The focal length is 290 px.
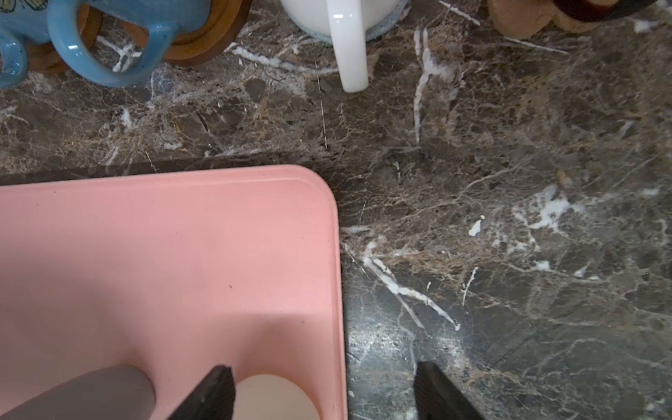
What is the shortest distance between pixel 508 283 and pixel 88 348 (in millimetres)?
351

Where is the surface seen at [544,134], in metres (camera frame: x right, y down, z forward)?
(0.134, -0.046, 0.191)

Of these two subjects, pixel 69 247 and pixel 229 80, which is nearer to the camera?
pixel 229 80

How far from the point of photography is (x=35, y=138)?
243 mm

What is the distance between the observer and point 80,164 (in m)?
0.239

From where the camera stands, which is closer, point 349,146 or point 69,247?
point 349,146

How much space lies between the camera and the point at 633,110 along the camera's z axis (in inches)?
7.24

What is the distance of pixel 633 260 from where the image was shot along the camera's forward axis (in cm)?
18.9

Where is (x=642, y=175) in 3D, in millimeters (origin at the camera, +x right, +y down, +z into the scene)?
(190, -20, 185)

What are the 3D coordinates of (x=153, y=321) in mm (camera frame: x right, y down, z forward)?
(-156, 89, 235)

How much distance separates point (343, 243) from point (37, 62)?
0.930ft

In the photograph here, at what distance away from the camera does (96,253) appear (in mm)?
238

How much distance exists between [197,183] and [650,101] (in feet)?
1.000

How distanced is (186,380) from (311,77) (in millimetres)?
251

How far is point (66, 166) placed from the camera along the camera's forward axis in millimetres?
241

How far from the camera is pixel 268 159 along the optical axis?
0.217m

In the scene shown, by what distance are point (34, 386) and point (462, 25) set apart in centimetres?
46.4

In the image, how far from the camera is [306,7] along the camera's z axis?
0.541 ft

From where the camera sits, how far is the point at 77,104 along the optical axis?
9.29 inches

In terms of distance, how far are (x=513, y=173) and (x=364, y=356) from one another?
0.160m
